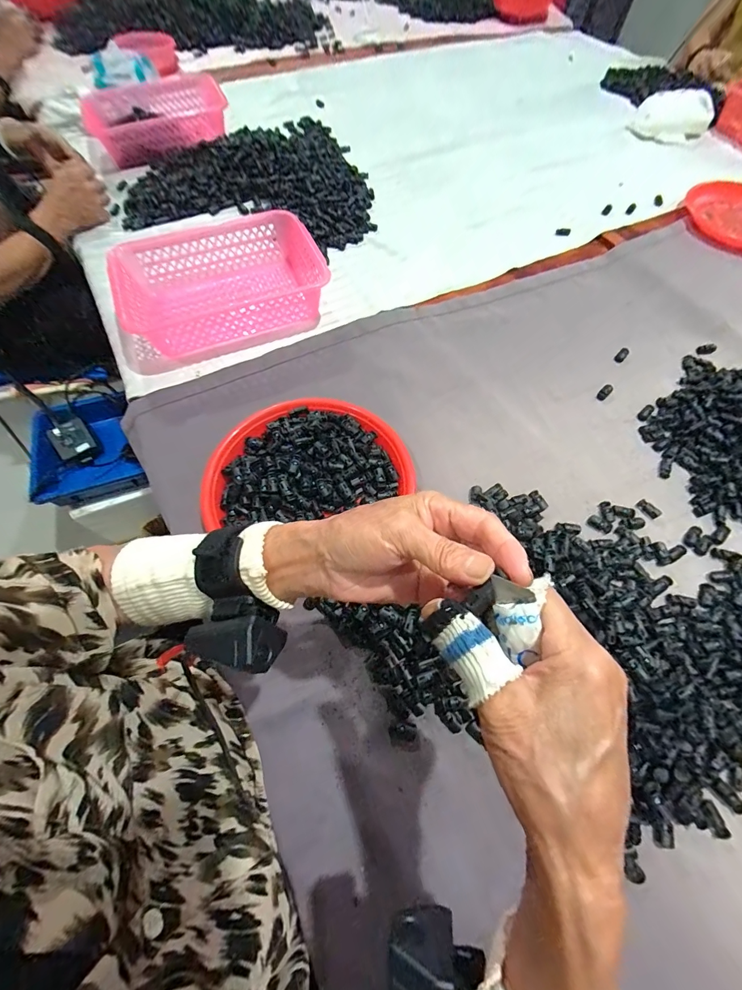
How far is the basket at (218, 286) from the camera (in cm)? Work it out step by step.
Endpoints: (115, 313), (328, 266)
Actual span ~ 36.2 cm
Span in the image = sqrt((328 - 115)**2 + (313 - 266)**2) = 218 px
Focal length ~ 370 px
Depth = focal length * actual span / span in the image = 370 * 36.2 / 218 = 61.4 cm
